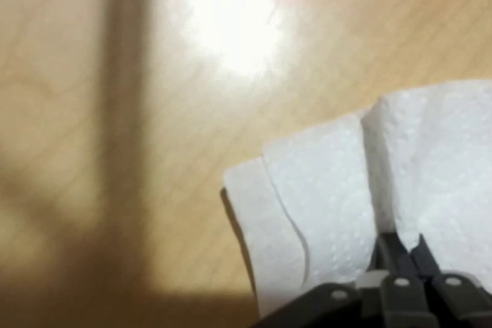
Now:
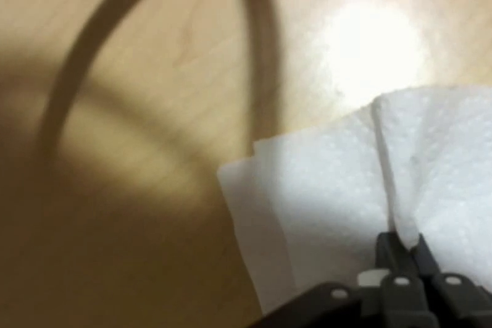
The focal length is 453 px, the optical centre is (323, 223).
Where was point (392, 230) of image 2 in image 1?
moved
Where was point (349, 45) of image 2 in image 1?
out of view
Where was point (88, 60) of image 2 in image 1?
out of view
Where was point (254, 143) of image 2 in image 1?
moved
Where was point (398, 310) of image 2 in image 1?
on the gripper
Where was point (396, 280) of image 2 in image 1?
on the gripper
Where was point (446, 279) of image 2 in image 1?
on the gripper
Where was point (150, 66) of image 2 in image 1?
out of view
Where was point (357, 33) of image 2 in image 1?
out of view
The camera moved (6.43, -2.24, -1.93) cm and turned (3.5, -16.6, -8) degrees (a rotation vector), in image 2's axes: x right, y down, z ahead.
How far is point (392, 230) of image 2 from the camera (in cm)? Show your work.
Same point in image 1: it moved, so can't triangulate
Depth by eye ≈ 16.7 cm
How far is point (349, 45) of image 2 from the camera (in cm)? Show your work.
Same point in image 1: out of view, so can't triangulate
Depth by eye ≈ 17.8 cm
